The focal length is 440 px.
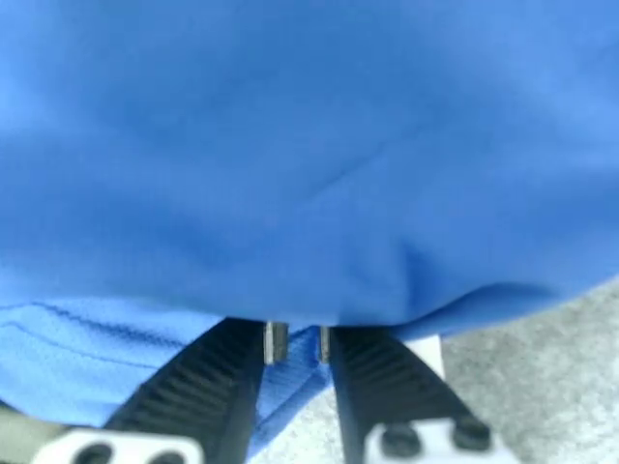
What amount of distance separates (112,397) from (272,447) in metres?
0.057

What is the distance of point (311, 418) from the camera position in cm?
14.6

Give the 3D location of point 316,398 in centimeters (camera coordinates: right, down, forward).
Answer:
(0.3, 5.3, 14.1)

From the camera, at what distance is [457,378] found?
0.446 ft

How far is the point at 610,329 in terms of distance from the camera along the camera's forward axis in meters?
0.128

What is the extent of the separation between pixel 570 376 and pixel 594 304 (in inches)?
1.18

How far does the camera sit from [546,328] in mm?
127

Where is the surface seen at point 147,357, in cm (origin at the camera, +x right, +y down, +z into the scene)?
(-4.5, 3.5, 12.3)

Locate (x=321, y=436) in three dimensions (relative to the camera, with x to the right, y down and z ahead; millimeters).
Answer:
(4, 70, 150)

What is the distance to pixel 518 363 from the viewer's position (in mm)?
134

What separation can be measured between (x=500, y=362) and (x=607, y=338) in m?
0.032

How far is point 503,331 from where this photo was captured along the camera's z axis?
0.127m

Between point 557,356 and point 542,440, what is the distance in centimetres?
4.2

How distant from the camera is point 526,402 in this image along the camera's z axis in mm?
143

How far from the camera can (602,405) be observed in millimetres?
146

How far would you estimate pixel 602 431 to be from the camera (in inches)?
6.05
